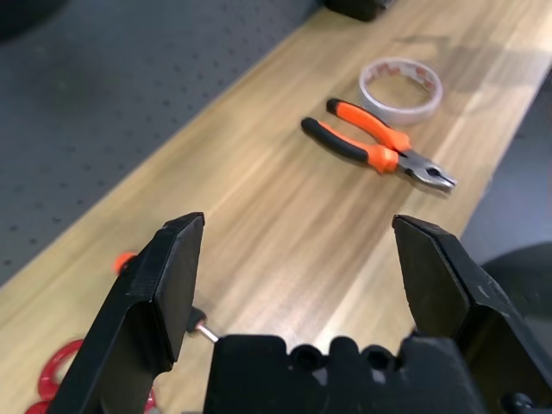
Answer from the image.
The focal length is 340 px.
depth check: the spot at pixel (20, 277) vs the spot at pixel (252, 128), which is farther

spot at pixel (252, 128)

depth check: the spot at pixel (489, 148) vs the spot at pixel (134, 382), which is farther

spot at pixel (489, 148)

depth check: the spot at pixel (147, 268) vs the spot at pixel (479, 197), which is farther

spot at pixel (479, 197)

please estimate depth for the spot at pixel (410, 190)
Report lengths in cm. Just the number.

31.0

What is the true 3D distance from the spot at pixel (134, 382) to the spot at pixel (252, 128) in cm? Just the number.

30.6

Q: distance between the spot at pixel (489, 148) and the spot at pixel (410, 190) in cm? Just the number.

9.8

